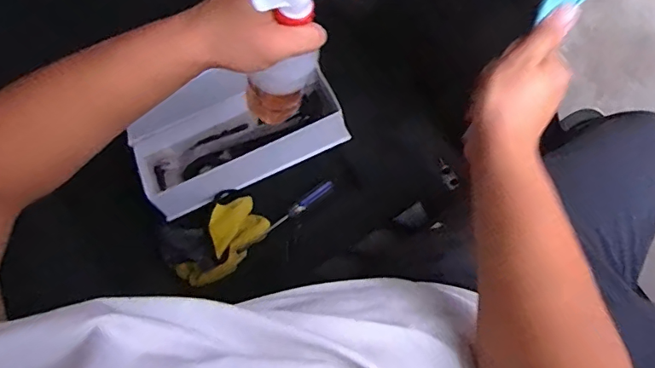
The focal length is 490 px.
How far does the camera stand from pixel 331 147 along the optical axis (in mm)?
774

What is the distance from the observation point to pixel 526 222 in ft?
1.159

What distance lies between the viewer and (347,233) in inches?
28.99

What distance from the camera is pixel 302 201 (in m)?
0.763

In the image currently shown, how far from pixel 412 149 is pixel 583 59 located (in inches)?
35.14

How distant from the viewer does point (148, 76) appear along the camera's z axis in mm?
401

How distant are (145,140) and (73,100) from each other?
1.192 feet

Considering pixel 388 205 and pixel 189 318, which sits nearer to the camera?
pixel 189 318

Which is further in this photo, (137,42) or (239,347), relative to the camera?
(137,42)

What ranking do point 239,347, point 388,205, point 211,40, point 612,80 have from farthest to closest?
1. point 612,80
2. point 388,205
3. point 211,40
4. point 239,347

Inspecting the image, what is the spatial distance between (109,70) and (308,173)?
0.412 metres

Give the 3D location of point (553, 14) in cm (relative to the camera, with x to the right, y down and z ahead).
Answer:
(18.7, -14.1, 40.6)

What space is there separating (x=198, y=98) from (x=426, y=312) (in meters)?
0.489

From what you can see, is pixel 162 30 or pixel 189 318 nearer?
pixel 189 318

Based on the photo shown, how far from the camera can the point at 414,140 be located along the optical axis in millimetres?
750

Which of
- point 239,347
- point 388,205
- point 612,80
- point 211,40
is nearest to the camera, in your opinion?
point 239,347

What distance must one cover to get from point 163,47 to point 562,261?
1.111 ft

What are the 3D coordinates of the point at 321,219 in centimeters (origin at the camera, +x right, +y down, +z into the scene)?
(-1.0, 5.4, 75.1)

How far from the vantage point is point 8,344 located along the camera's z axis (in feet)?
0.869

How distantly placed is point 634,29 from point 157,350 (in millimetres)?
1558

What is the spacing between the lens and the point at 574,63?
4.430 feet

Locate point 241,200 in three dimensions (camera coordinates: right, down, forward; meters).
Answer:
(-0.128, 0.025, 0.735)

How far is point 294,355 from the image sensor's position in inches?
12.76
